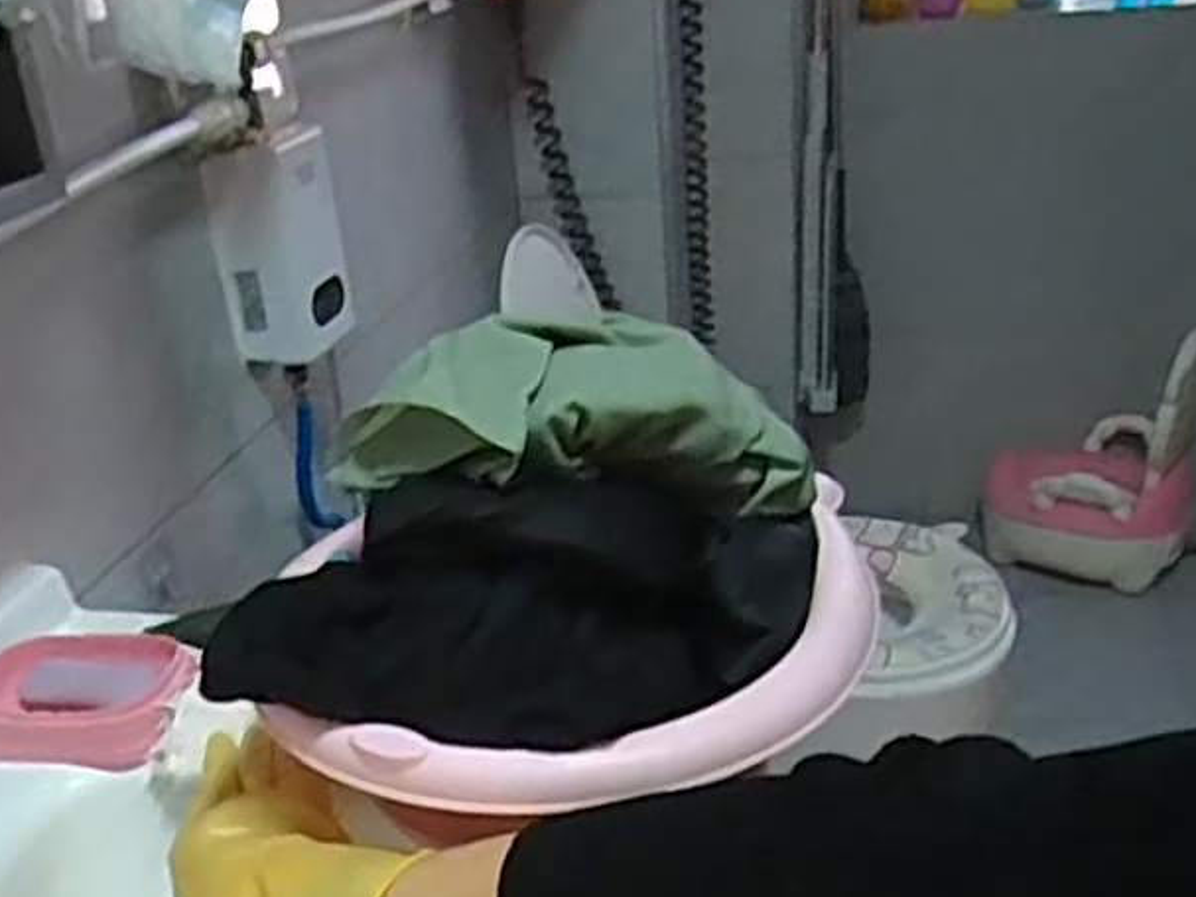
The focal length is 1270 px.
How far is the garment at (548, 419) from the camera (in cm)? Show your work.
Edges: (345, 434), (811, 455)
Physical size ~ 22.0 cm
Size in the image = sqrt((811 - 345)**2 + (455 - 434)**2) = 466 px
Distance from the camera = focal length * physical size / size in the image = 1270 * 22.0 / 466 = 60.0 cm
